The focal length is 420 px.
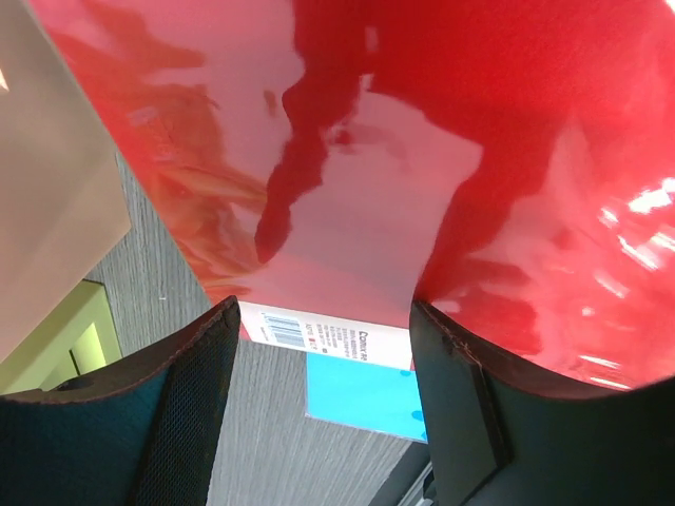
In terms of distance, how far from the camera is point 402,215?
11.6cm

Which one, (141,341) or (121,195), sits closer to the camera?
(121,195)

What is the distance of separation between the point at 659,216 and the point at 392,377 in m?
0.166

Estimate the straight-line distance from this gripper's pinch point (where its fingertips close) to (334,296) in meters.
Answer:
0.006

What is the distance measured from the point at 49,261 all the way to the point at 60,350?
2.93 inches

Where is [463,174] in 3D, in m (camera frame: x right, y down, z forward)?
(0.031, -0.020, 0.102)

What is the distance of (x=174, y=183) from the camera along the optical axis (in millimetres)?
126

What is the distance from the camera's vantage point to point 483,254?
0.119 m

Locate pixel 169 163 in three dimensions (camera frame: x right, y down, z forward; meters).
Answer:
(-0.050, -0.027, 0.121)

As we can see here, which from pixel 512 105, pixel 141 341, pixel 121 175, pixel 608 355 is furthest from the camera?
pixel 141 341

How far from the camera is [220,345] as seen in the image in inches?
4.77

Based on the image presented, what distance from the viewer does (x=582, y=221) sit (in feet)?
0.342

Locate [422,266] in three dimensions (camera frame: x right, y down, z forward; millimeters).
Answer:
(26, 3, 129)

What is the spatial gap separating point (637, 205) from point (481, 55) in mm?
54

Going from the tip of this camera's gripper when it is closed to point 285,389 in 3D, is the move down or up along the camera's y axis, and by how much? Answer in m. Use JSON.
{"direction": "down", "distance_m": 0.069}

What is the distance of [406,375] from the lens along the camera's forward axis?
234mm

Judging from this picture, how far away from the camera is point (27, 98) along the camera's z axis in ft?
0.439

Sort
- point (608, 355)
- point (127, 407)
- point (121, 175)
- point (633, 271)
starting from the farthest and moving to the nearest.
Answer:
point (121, 175) > point (608, 355) > point (633, 271) > point (127, 407)

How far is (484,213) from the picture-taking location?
0.357ft

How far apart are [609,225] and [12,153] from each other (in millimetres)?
177

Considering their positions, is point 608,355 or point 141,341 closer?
point 608,355

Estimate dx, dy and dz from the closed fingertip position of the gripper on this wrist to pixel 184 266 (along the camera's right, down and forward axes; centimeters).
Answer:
(-7.8, -1.3, 6.7)

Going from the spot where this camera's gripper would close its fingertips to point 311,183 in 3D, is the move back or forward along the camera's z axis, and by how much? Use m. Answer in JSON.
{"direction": "back", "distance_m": 0.034}

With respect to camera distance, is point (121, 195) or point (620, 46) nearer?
point (620, 46)

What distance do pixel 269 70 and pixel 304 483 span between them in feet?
1.130

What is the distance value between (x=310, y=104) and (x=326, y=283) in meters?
0.068

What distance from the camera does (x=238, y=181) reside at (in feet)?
0.393
